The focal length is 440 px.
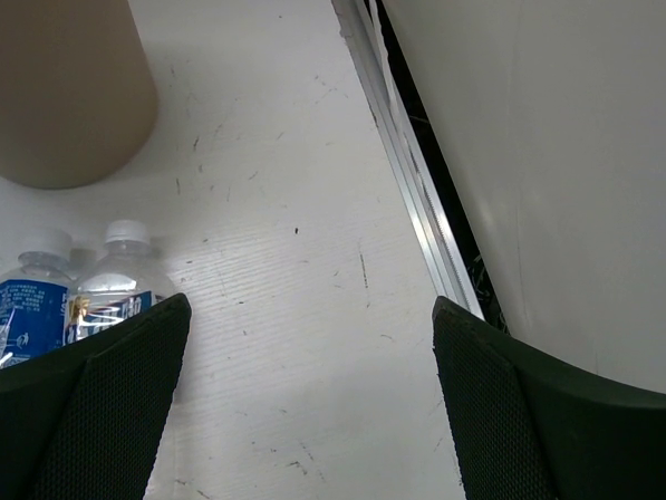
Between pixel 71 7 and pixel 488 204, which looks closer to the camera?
pixel 71 7

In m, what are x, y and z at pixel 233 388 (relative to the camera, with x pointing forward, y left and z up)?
(0.325, 0.075, -0.104)

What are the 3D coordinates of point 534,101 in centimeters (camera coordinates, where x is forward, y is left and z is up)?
(30.7, -14.2, 10.4)

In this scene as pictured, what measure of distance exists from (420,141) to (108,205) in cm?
30.7

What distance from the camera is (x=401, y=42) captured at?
1.588 ft

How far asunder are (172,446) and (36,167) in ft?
0.758

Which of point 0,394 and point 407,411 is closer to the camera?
point 0,394

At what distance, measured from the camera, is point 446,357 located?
130 mm

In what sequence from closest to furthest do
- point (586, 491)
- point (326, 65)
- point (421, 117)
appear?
point (586, 491)
point (326, 65)
point (421, 117)

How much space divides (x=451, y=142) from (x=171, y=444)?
356 mm

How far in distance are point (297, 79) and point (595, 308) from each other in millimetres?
317

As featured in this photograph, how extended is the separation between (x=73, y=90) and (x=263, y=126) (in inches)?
6.30

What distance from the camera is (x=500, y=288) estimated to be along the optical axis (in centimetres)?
39.5

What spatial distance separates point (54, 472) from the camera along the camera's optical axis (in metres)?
0.076

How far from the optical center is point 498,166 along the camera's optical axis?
1.189 ft

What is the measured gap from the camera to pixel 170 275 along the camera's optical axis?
1.142 feet

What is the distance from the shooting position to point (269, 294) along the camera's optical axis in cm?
35.1

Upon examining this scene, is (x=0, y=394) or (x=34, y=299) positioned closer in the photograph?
(x=0, y=394)

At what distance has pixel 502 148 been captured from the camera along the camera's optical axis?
35.3cm

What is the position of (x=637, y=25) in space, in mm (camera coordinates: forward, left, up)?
(225, -156, 115)

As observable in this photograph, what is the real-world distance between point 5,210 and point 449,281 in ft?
1.228

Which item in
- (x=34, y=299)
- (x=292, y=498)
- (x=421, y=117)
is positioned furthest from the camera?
(x=421, y=117)

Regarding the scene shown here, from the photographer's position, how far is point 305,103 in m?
0.411
